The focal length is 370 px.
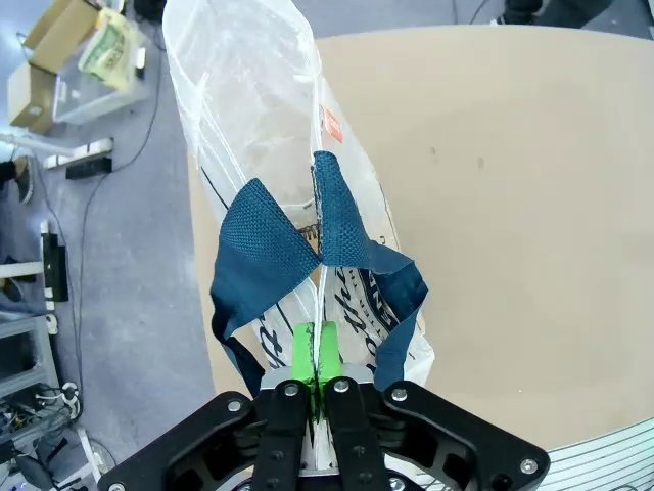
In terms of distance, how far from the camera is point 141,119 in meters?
1.473

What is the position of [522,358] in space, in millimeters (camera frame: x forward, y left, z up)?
(414, -251, -139)

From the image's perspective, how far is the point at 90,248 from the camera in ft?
5.071

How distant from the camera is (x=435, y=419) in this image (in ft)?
0.303

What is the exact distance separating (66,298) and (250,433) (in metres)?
2.004

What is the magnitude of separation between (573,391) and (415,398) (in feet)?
1.502

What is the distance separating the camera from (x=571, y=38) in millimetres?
382

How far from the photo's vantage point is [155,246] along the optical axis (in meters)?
1.471

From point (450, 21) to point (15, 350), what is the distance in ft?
8.442

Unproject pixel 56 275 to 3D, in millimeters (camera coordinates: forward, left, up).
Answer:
(1552, 1397, -133)

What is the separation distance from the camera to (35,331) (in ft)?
4.795

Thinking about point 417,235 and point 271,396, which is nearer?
point 271,396

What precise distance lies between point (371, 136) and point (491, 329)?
28.1 centimetres

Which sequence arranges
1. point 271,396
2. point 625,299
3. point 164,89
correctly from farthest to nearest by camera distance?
point 164,89 → point 625,299 → point 271,396

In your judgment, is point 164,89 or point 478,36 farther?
point 164,89

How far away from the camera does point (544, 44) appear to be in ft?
1.284

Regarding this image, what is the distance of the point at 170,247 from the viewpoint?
4.781 ft

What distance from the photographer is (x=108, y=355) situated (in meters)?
1.548

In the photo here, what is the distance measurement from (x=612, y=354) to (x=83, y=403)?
7.356 ft

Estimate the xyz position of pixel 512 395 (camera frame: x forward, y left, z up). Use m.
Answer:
(0.417, -0.244, -0.191)

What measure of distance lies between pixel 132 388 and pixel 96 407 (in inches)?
13.81

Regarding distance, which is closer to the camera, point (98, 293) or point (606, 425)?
point (606, 425)

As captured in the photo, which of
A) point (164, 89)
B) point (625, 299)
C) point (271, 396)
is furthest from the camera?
point (164, 89)
